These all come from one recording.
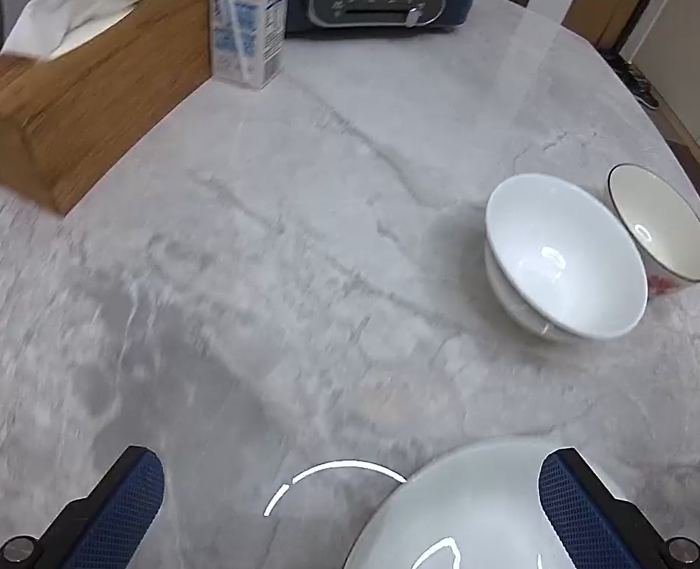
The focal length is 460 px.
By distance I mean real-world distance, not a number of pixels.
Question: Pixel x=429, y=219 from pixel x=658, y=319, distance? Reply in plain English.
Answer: In the real scene, pixel x=429, y=219 and pixel x=658, y=319 are separated by 0.210 m, point to point.

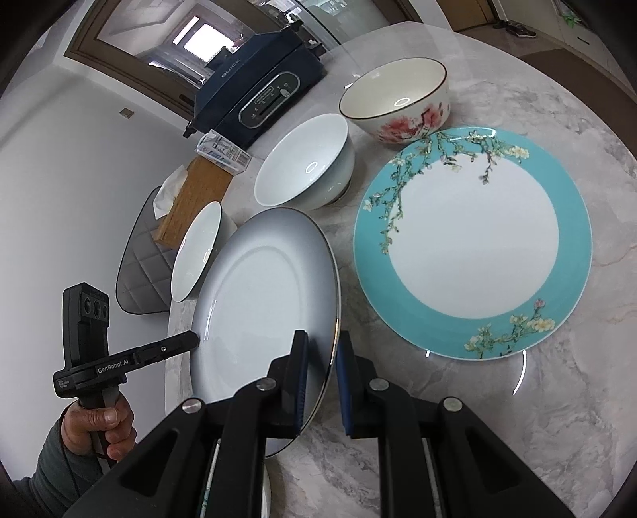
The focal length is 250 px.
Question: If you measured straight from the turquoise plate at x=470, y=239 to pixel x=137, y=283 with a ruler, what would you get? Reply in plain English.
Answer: Taking depth into account, the turquoise plate at x=470, y=239 and pixel x=137, y=283 are 0.896 m apart.

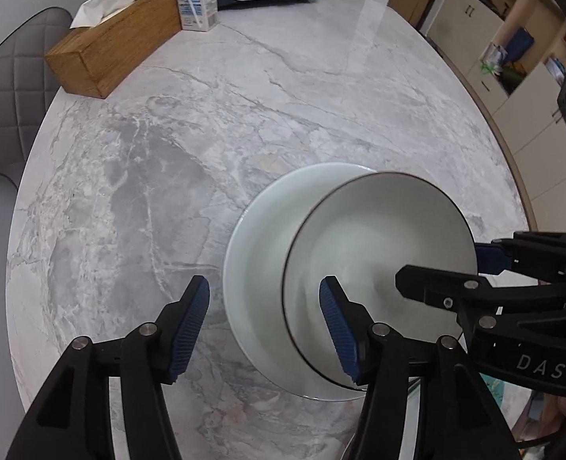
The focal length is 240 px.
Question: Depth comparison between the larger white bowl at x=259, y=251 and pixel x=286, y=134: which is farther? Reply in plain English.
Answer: Between the larger white bowl at x=259, y=251 and pixel x=286, y=134, the more distant from the lens is pixel x=286, y=134.

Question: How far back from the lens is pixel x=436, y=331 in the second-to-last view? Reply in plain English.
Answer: From the lens, pixel x=436, y=331 in the second-to-last view is about 0.137 m away.

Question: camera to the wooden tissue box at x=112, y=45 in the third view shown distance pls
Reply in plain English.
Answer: The depth at the wooden tissue box at x=112, y=45 in the third view shown is 0.184 m.

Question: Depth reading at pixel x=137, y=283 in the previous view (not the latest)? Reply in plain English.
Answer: The estimated depth of pixel x=137, y=283 in the previous view (not the latest) from the camera is 0.667 m.

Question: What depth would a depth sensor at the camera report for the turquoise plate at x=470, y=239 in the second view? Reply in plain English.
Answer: Looking through the camera, the turquoise plate at x=470, y=239 in the second view is about 0.150 m away.

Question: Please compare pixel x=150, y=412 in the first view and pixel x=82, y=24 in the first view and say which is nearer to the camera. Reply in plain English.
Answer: From the camera's viewpoint, the closer of pixel x=150, y=412 in the first view and pixel x=82, y=24 in the first view is pixel x=150, y=412 in the first view.

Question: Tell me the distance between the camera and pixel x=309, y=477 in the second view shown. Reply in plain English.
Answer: In camera coordinates, pixel x=309, y=477 in the second view shown has a depth of 0.161 m.

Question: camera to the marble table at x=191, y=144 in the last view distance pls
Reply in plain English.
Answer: Along the camera's viewing axis, the marble table at x=191, y=144 in the last view is 0.219 m out.

